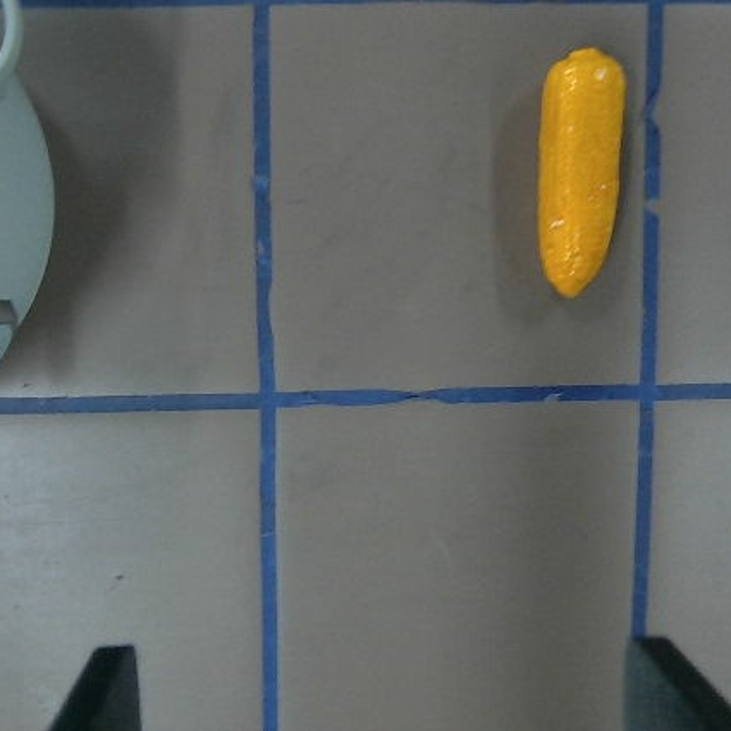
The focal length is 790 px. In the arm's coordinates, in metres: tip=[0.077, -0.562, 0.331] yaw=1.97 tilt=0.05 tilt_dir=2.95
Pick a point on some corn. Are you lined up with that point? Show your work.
Corn: at (585, 83)
Where the gripper would land: (323, 439)
Gap right in the picture ≈ 0.148 m
Gap up in the picture ≈ 0.202 m
Picture right, in the arm's axes = (cos(yaw), sin(yaw)) = (cos(1.97), sin(1.97)) = (-0.389, 0.921)
Picture up, in the arm's axes = (-sin(yaw), cos(yaw)) = (-0.921, -0.389)
Move = gap right × picture right + gap up × picture up = 0.148 × (-0.389, 0.921) + 0.202 × (-0.921, -0.389) = (-0.244, 0.058) m
Goal = tip + move = (0.077, -0.562) + (-0.244, 0.058) = (-0.167, -0.504) m
Length of the move = √((-0.244)² + 0.058²) = 0.251 m
Lined up (within 0.02 m)? 0.251 ≥ 0.02, so no
